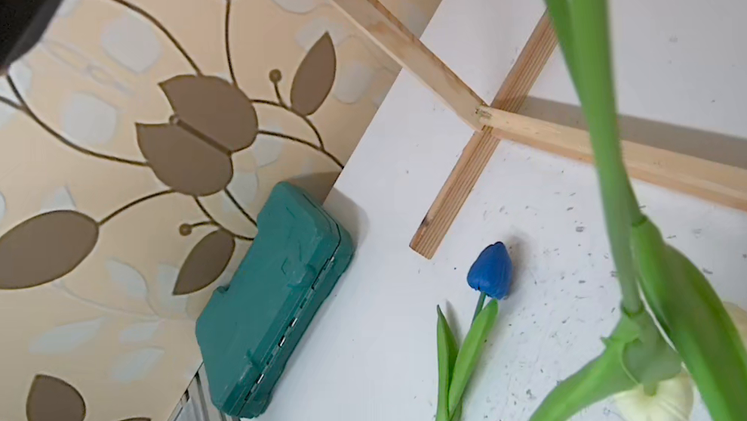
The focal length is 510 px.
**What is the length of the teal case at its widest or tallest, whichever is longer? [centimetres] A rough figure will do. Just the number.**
25

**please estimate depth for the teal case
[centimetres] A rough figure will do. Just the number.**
61

